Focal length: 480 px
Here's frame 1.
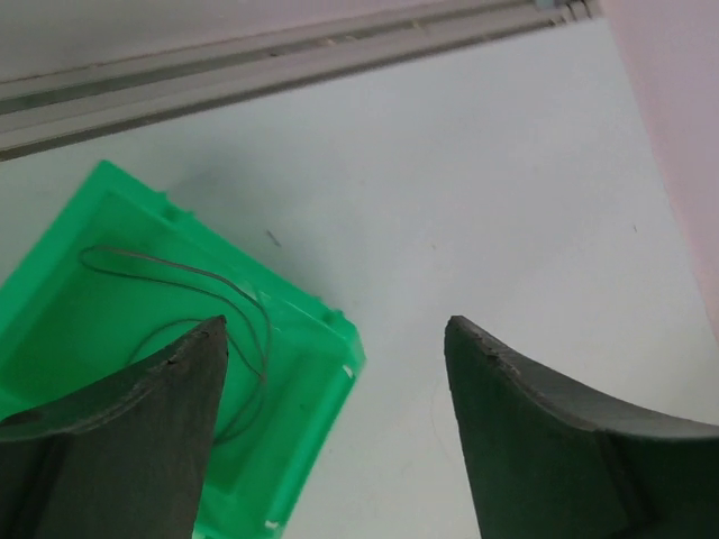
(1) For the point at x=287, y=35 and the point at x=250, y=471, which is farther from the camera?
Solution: point at x=287, y=35
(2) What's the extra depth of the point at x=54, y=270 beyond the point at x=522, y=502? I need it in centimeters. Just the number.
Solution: 9.7
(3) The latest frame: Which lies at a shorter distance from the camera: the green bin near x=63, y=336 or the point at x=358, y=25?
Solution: green bin near x=63, y=336
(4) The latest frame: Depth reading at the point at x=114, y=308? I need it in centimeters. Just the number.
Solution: 26.0
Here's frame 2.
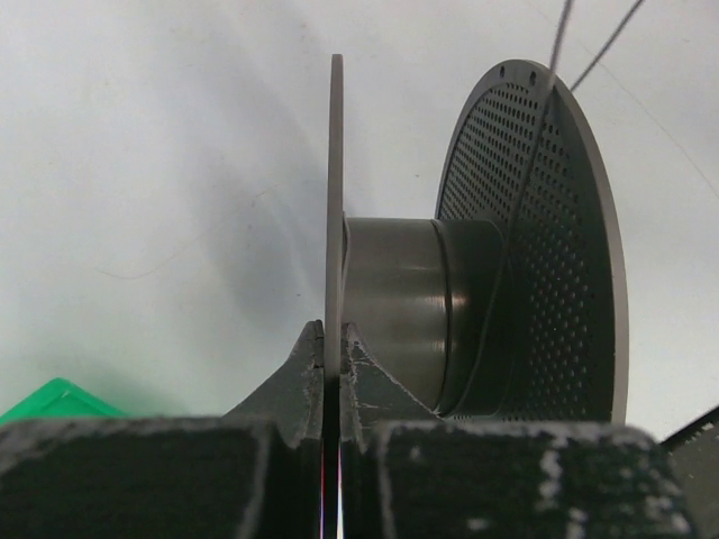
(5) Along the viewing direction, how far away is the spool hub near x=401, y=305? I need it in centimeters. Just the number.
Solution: 16.0
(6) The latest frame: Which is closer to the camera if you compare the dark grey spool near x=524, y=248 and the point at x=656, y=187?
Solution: dark grey spool near x=524, y=248
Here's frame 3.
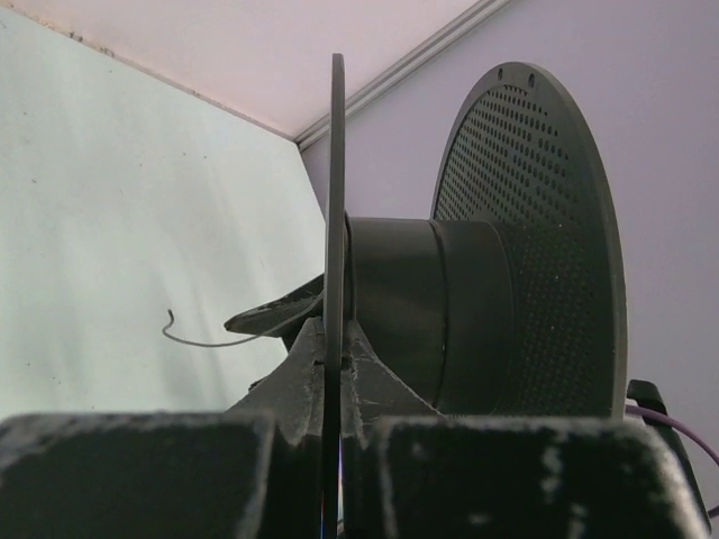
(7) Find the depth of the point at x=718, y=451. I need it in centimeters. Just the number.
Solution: 70.3
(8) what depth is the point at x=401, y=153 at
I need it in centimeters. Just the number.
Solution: 99.2
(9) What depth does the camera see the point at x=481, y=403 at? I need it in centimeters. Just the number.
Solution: 16.7
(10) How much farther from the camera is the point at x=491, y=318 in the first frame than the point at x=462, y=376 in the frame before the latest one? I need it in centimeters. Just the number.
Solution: 23.3
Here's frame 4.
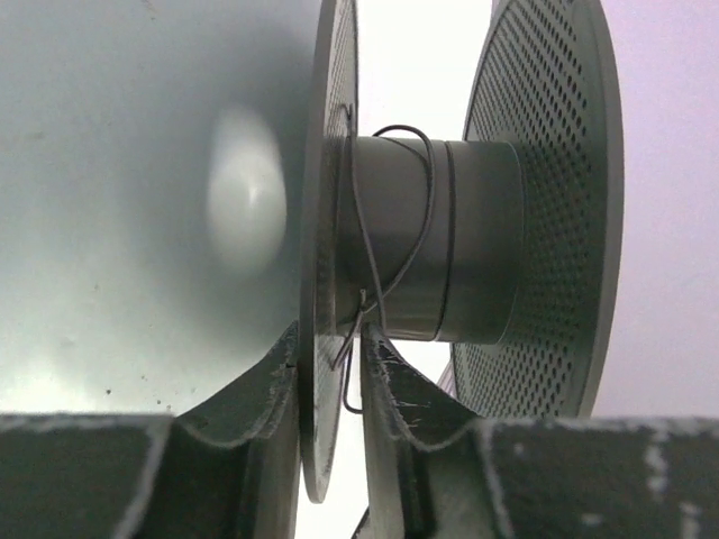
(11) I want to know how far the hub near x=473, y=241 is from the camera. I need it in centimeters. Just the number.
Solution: 17.9
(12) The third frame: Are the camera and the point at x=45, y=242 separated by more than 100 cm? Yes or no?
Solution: No.
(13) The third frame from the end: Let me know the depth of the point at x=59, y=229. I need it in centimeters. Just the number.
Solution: 40.0
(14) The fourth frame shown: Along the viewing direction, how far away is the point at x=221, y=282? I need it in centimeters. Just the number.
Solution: 19.3
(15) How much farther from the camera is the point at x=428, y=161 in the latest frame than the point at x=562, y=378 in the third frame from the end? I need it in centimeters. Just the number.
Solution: 5.9
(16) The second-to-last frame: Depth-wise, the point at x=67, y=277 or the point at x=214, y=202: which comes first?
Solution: point at x=67, y=277
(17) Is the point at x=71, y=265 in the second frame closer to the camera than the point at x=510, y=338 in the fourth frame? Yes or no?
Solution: No.
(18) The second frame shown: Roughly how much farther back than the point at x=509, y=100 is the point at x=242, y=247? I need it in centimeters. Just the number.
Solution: 22.1
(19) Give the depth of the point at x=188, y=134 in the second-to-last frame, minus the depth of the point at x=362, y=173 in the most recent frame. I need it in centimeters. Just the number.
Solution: 56.7
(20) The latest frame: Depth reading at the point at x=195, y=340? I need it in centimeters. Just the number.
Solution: 18.2
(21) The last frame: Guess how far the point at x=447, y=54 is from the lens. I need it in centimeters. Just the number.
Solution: 47.2
